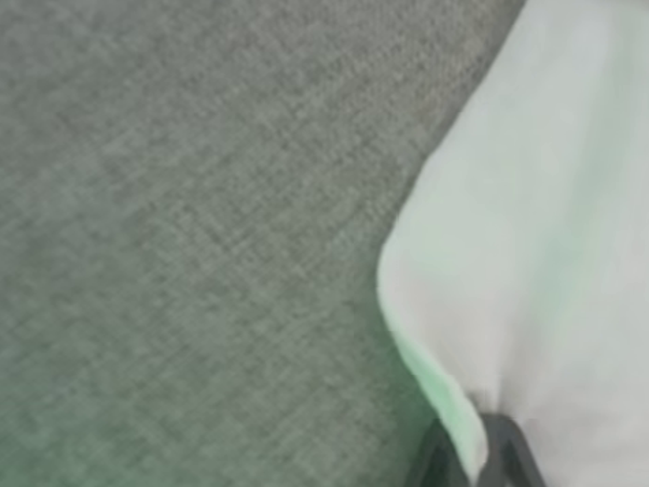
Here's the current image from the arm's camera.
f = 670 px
Input: Using depth, how far is point (570, 36) from point (114, 478)?
Output: 0.09m
Input: Find the depth of point (205, 467).
Output: 0.08m
Input: From the camera, how far is point (570, 36)?
Output: 0.11m
Input: How far away does point (232, 249) sit from the point where this was shot?
Output: 0.09m
